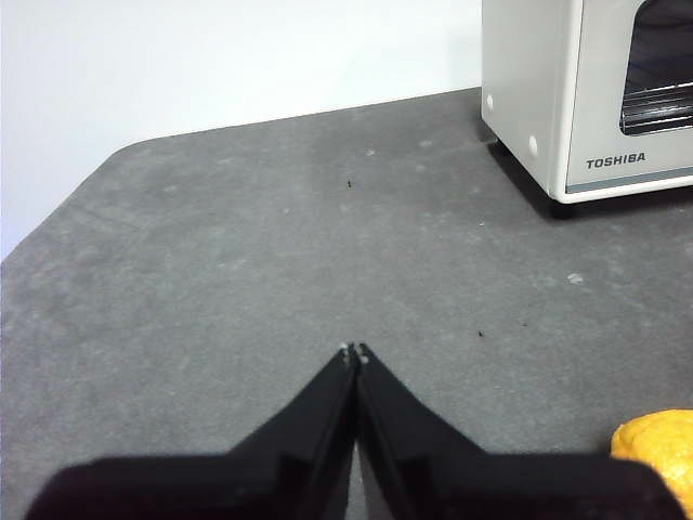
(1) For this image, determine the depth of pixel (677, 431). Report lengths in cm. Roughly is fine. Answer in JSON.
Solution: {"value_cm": 19}
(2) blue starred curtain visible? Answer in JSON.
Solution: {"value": false}
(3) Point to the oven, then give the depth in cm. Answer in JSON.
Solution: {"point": [590, 98], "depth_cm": 33}
